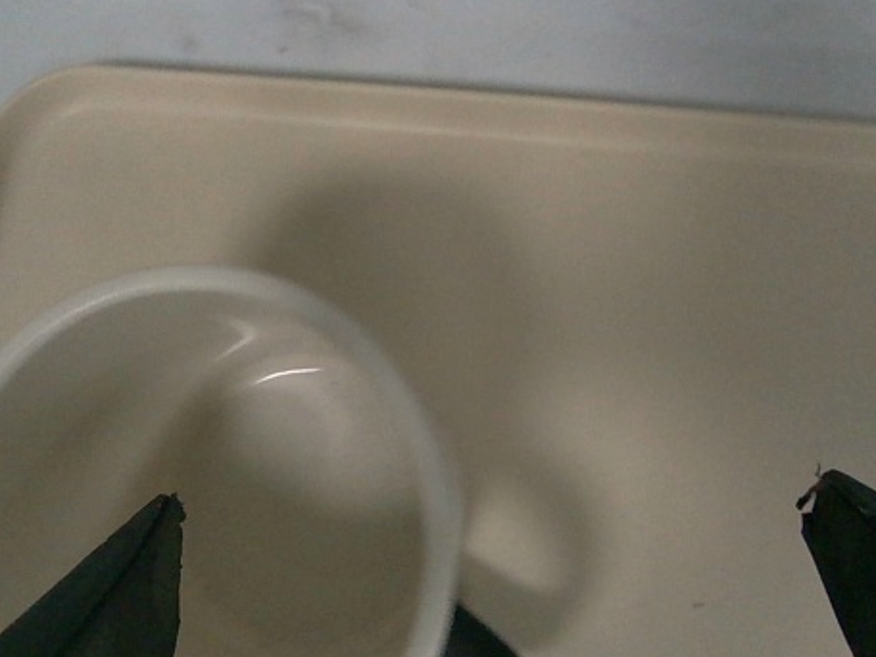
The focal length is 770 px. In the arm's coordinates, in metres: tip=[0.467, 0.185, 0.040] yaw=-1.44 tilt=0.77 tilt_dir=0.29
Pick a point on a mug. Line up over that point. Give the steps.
Mug: at (218, 387)
Where the gripper would land: (487, 507)
Offset right in the picture: about -0.074 m
Offset up in the picture: about 0.031 m
Picture right, in the arm's axes = (cos(yaw), sin(yaw)) = (cos(-1.44), sin(-1.44)) = (0.130, -0.991)
Picture up, in the arm's axes = (-sin(yaw), cos(yaw)) = (0.991, 0.130)
Move = offset right * picture right + offset up * picture up = -0.074 * (0.130, -0.991) + 0.031 * (0.991, 0.130) = (0.021, 0.077) m
Goal = tip + move = (0.467, 0.185) + (0.021, 0.077) = (0.488, 0.262) m
Length of the move = sqrt(0.021^2 + 0.077^2) = 0.080 m
Lined up already (within 0.02 m)? 0.080 >= 0.02, so no
